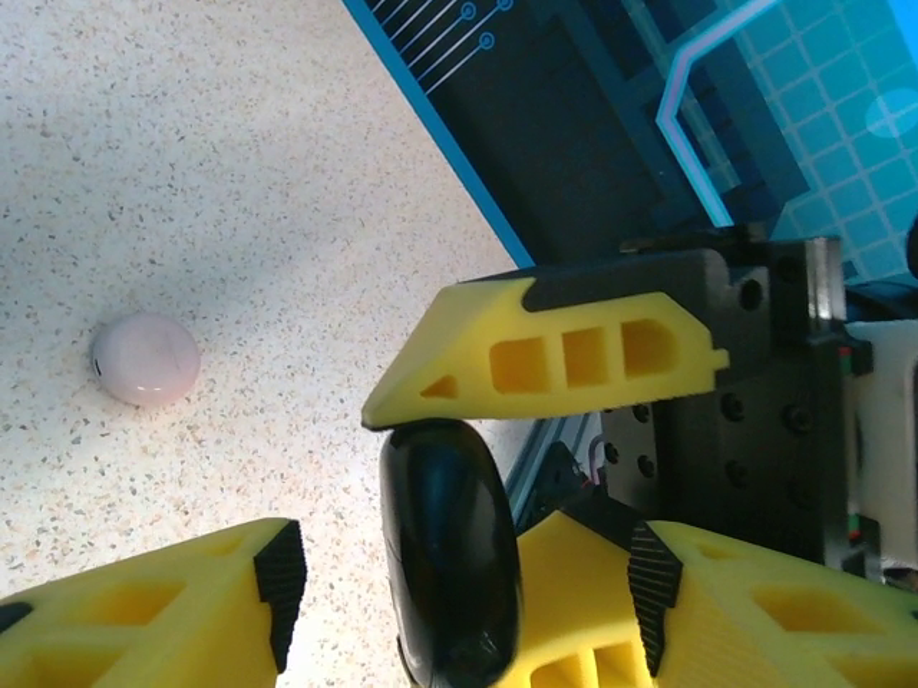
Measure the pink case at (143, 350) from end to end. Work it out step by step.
Real size ≈ 4.7 cm
Endpoints: (131, 314), (161, 404)
Size in the image = √((161 - 131)² + (404 - 314)²) = 95 px
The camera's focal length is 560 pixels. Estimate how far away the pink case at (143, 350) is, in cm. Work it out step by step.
Depth = focal length × real size / size in the image = 560 × 4.7 / 95 = 27.7 cm
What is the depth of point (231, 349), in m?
0.334
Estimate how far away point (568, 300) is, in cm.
9.8
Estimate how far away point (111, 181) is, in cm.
31.7
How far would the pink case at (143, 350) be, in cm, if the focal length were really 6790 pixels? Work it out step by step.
Depth = focal length × real size / size in the image = 6790 × 4.7 / 95 = 335.9 cm
